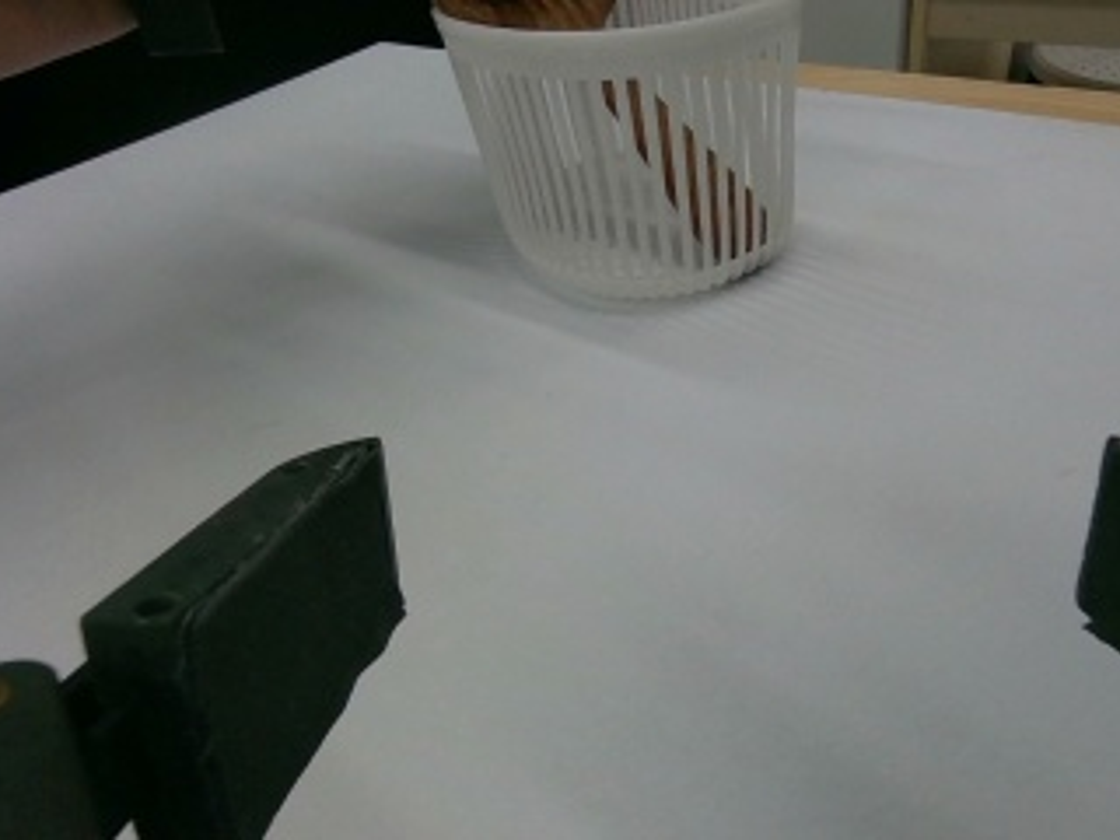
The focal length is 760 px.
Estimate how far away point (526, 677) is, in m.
0.172
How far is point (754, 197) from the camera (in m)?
0.260
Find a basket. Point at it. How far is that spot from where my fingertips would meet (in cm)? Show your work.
Where the fingertips would meet: pixel (730, 463), depth: about 11.2 cm
Basket: pixel (631, 148), depth: about 23.8 cm
Ahead = object depth - fingertip depth = 23.8 - 11.2 = 12.6 cm
Right of the fingertips: about -2.1 cm
Down from the fingertips: about -9.1 cm
Straight-line distance = sqrt(ahead^2 + right^2 + down^2) = sqrt(12.6^2 + (-2.1)^2 + (-9.1)^2) = 15.7 cm
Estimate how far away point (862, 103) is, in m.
0.400
